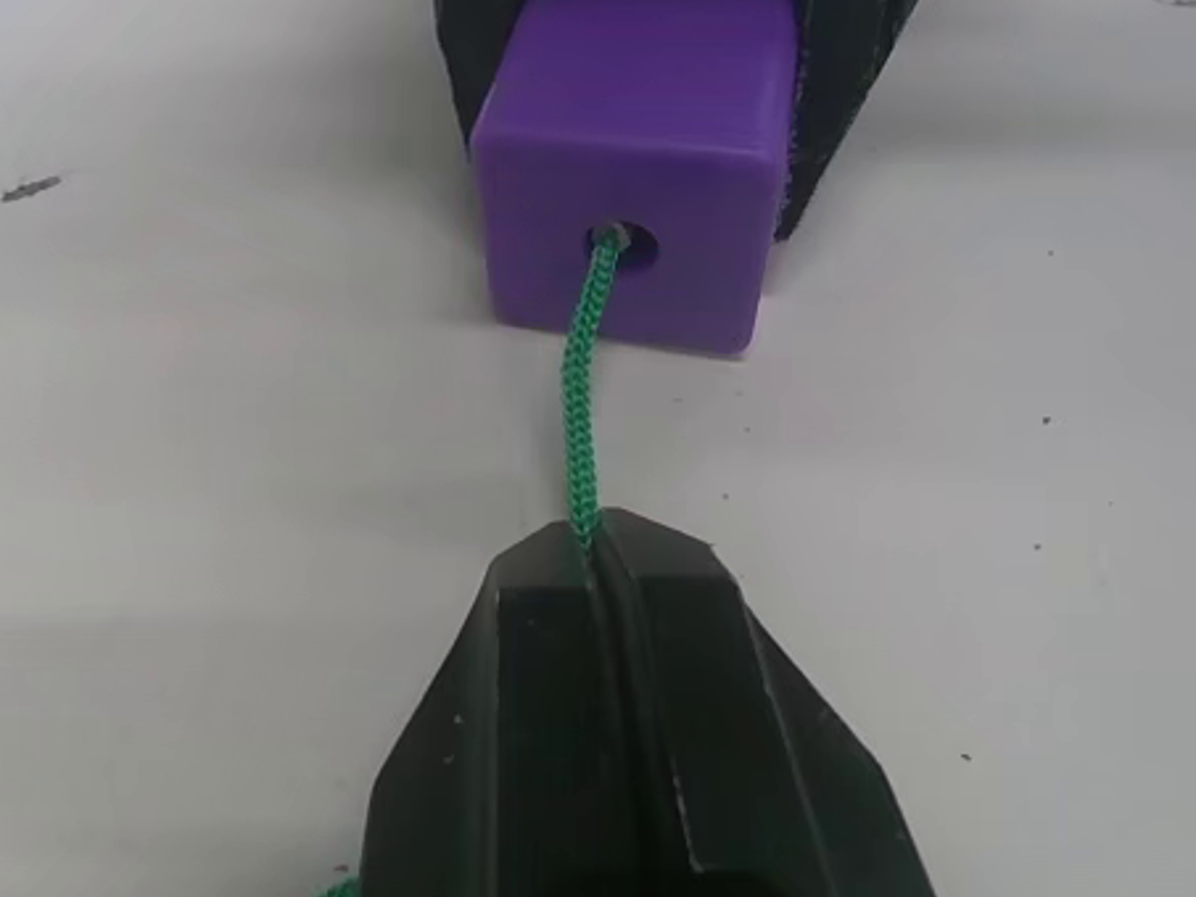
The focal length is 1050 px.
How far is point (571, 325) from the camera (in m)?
0.110
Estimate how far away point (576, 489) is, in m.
0.104
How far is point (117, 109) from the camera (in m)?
0.141
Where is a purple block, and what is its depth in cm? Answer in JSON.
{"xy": [645, 83], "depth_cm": 9.7}
